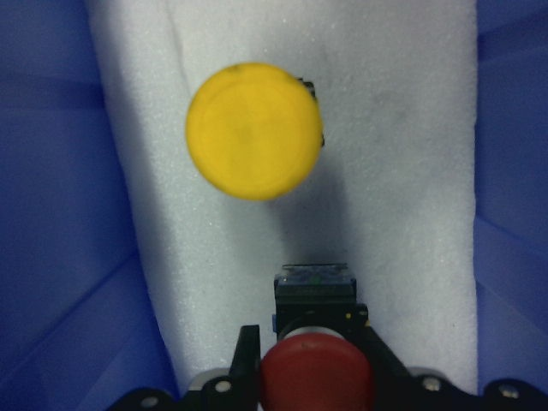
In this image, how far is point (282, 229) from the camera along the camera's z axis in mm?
198

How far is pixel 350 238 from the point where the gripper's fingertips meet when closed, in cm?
6.1

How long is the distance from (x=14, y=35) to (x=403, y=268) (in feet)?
0.618

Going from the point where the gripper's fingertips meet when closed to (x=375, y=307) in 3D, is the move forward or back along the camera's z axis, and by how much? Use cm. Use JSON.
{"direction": "forward", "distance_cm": 4.6}

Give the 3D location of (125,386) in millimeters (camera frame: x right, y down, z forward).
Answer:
(-69, 82, 180)

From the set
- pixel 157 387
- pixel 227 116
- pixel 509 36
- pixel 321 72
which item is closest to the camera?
pixel 227 116

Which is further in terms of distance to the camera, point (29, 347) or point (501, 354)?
point (501, 354)

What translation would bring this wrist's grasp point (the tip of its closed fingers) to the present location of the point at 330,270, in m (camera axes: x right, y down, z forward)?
(0.013, -0.028, 0.025)

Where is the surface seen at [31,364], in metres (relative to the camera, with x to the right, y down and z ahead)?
(-0.077, 0.049, 0.124)

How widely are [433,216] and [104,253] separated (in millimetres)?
154

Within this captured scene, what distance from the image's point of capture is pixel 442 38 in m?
0.176

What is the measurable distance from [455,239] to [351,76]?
0.094 metres

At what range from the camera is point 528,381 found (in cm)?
16.5

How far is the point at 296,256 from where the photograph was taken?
20.1 cm

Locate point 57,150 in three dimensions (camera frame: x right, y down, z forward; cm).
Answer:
(-8.2, -2.1, 14.8)

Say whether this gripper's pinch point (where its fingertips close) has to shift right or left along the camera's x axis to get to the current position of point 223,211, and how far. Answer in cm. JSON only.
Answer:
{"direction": "left", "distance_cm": 3.9}

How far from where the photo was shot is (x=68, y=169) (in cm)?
15.4

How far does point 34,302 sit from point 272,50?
0.451 ft

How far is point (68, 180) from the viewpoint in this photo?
0.504ft

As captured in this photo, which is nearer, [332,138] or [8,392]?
[8,392]

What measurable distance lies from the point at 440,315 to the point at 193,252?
0.431 feet

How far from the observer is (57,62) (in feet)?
0.503

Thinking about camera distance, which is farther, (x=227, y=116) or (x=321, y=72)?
(x=321, y=72)

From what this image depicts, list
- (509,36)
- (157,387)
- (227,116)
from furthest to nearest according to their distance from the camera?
(157,387) → (509,36) → (227,116)

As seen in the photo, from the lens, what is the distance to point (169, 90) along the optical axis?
18.4cm

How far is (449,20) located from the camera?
0.174 metres

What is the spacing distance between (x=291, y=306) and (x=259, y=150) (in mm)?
75
